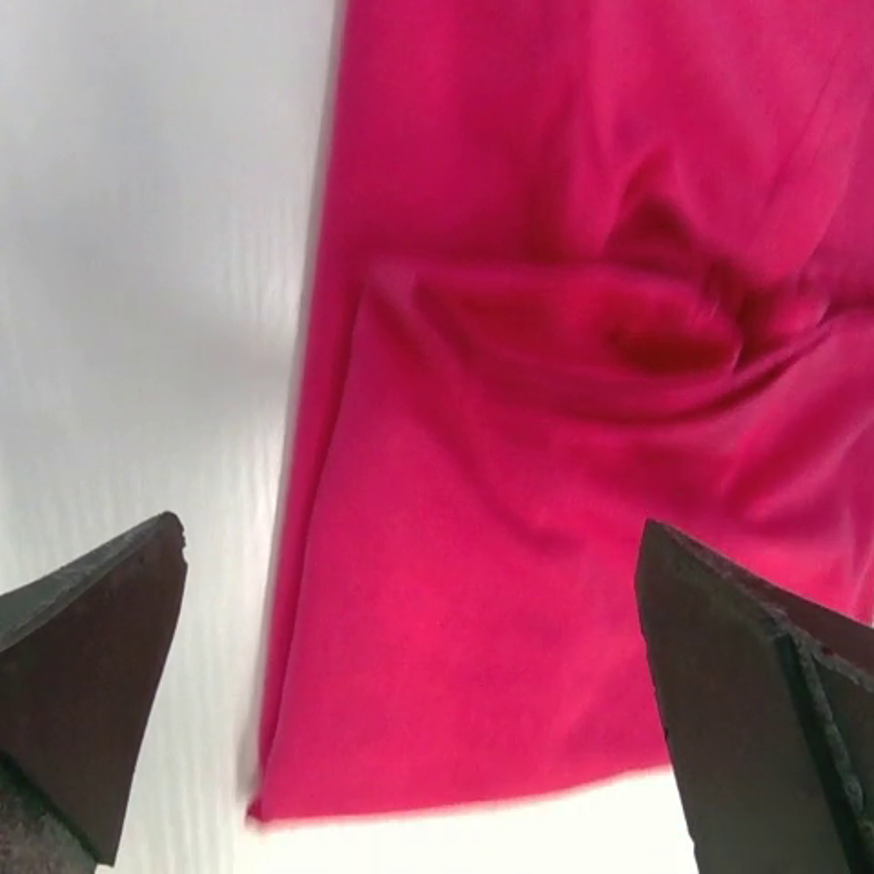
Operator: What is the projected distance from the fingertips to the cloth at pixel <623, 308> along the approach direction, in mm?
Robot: 88 mm
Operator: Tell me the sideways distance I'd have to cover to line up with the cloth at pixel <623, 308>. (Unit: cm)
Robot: 6.0 cm right
